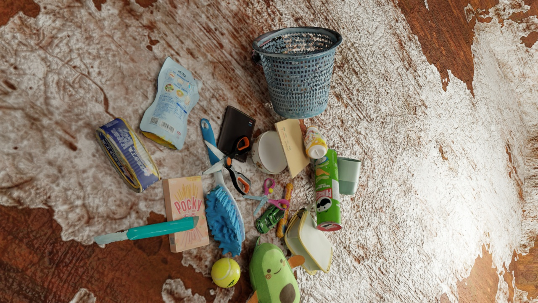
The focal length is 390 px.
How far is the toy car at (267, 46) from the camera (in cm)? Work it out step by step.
Opposite edges: (252, 60), (283, 40)
Actual size across the view ≈ 10.3 cm
Size in the image = √((283 − 252)² + (60 − 40)²) = 37 px
Distance = focal length × actual size / size in the image = 390 × 10.3 / 37 = 108.6 cm
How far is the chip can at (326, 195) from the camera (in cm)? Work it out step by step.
Opposite edges: (327, 150), (332, 231)
Actual size across the view ≈ 23.5 cm
Size in the image = √((332 − 327)² + (231 − 150)²) = 81 px
Distance = focal length × actual size / size in the image = 390 × 23.5 / 81 = 113.1 cm
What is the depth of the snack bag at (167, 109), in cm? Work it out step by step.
Opposite edges: (185, 68), (157, 143)
Actual size across the view ≈ 17.7 cm
Size in the image = √((185 − 157)² + (143 − 68)²) = 80 px
Distance = focal length × actual size / size in the image = 390 × 17.7 / 80 = 86.3 cm
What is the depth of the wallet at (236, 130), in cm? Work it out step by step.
Opposite edges: (238, 109), (226, 154)
Actual size across the view ≈ 11.7 cm
Size in the image = √((238 − 226)² + (154 − 109)²) = 47 px
Distance = focal length × actual size / size in the image = 390 × 11.7 / 47 = 97.1 cm
